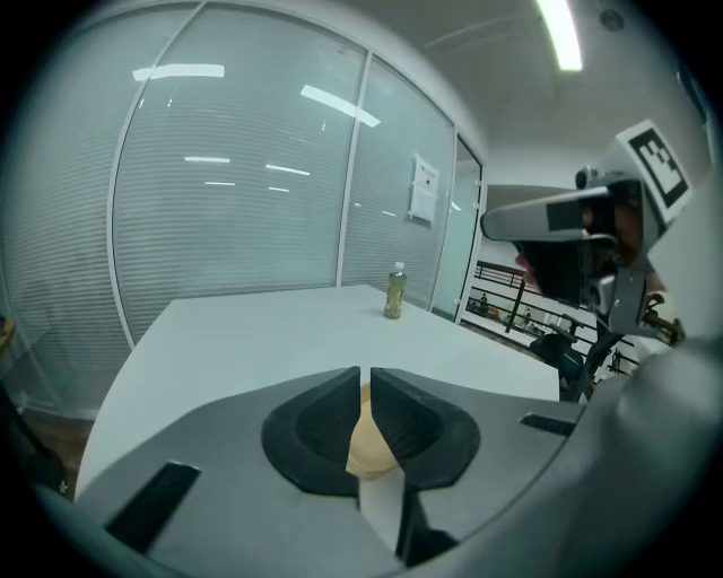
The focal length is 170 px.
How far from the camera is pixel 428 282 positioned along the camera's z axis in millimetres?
1550

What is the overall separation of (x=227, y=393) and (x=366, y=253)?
0.936m

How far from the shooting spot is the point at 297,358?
36.6 centimetres

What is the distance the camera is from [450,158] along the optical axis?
1278mm

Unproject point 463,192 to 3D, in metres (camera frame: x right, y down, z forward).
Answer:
(1.122, -1.080, 1.624)

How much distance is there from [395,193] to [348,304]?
0.810m

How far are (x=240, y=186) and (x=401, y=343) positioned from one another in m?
0.847

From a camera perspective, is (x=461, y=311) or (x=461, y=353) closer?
(x=461, y=353)

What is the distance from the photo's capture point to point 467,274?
2.142 meters

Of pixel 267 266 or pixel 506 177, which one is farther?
pixel 506 177

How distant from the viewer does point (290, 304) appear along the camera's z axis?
64.4 centimetres

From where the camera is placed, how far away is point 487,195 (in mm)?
2162

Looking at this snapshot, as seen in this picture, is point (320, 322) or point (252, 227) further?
point (252, 227)

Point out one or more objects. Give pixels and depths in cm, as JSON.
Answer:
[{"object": "tan block", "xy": [367, 444], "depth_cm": 19.4}, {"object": "green bottle", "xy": [394, 292], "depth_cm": 60.4}]

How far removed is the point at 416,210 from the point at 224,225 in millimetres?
1190

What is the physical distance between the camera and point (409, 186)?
108.2 cm

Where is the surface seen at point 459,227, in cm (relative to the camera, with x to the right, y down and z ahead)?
(106.2, -67.7, 171.4)

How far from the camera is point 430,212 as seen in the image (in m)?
1.292
